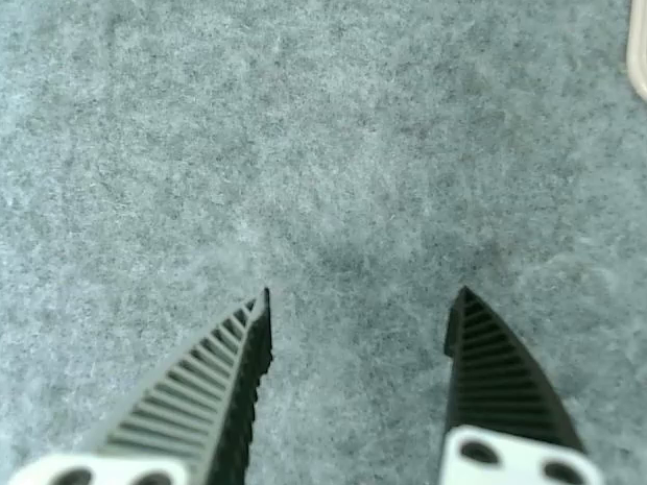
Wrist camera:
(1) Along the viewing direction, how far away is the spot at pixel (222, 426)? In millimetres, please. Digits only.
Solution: 83
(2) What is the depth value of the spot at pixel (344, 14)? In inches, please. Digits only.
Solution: 6.1
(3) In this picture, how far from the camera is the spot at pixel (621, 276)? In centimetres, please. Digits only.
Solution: 15.8
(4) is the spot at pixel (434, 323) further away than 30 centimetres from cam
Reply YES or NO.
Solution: NO
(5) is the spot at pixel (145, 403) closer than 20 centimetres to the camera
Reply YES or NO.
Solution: YES
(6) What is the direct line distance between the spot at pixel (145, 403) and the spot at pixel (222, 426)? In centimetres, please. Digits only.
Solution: 1.6
